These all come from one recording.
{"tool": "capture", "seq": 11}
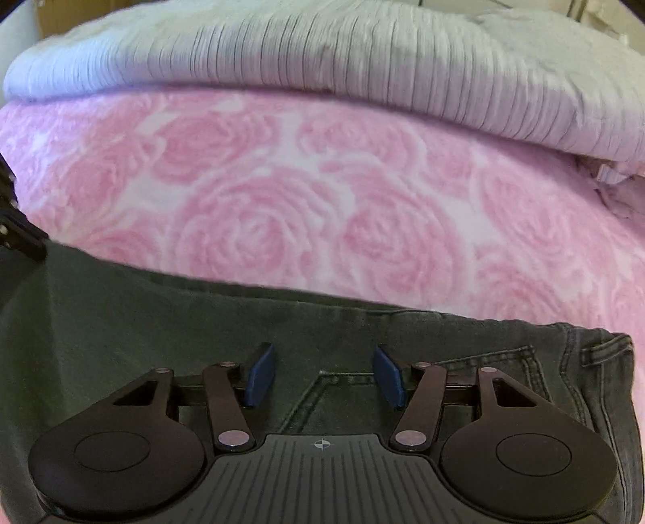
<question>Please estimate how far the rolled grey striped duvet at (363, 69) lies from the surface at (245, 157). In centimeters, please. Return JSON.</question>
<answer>{"result_cm": 16.9}</answer>
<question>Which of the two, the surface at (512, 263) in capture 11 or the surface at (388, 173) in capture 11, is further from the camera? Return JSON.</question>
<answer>{"result": "surface at (388, 173) in capture 11"}</answer>
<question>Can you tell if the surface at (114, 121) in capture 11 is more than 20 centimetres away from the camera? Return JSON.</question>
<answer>{"result": true}</answer>
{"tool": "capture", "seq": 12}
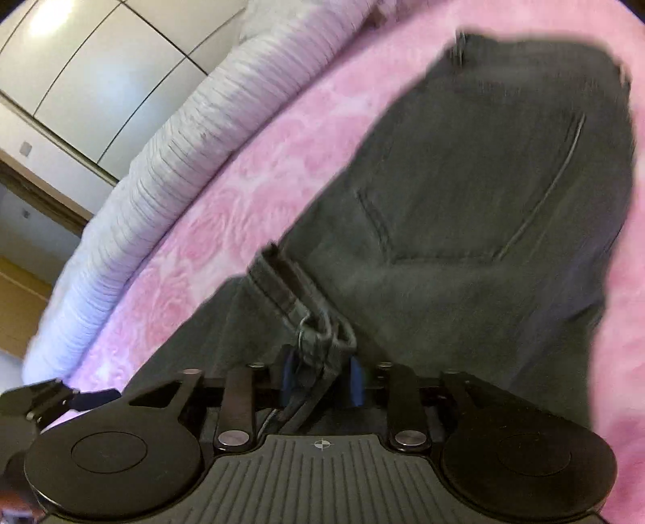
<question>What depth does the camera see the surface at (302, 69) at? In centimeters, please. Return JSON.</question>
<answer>{"result_cm": 39.8}</answer>
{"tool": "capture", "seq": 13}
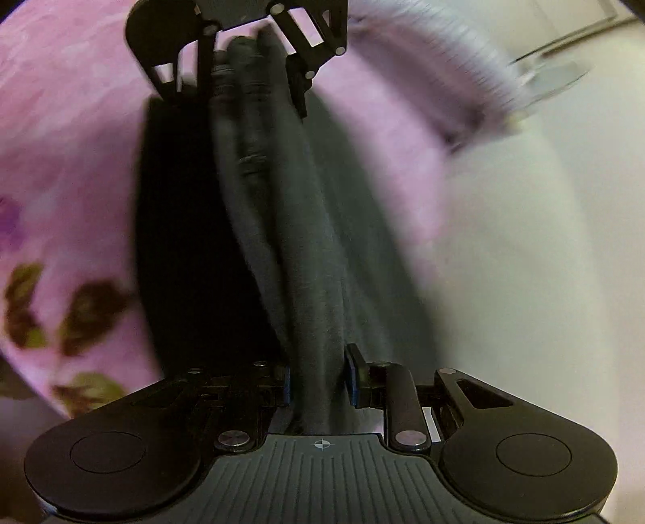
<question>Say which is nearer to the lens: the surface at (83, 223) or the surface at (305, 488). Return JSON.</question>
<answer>{"result": "surface at (305, 488)"}</answer>
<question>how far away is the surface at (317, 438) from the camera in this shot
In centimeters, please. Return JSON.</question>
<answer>{"result_cm": 5.9}</answer>
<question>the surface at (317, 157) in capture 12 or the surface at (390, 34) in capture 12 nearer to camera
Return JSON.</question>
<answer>{"result": "surface at (317, 157) in capture 12"}</answer>
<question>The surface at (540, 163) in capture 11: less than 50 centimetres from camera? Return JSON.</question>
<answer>{"result": true}</answer>
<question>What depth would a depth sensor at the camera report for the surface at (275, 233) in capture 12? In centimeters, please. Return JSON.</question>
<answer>{"result_cm": 28.3}</answer>
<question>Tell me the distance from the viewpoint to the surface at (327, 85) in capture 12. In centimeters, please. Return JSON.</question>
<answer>{"result_cm": 37.5}</answer>
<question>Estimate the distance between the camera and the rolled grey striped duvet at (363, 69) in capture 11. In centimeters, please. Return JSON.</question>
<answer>{"result_cm": 25.7}</answer>
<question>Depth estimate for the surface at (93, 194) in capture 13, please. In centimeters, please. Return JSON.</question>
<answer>{"result_cm": 21.4}</answer>
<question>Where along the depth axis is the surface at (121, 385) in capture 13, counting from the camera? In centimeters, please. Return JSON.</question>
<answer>{"result_cm": 19.4}</answer>
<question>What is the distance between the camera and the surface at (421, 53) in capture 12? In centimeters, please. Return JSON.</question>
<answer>{"result_cm": 29.4}</answer>
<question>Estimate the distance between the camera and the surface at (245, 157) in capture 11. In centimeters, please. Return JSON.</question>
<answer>{"result_cm": 23.2}</answer>
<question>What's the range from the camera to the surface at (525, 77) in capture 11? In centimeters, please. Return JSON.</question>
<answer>{"result_cm": 20.9}</answer>
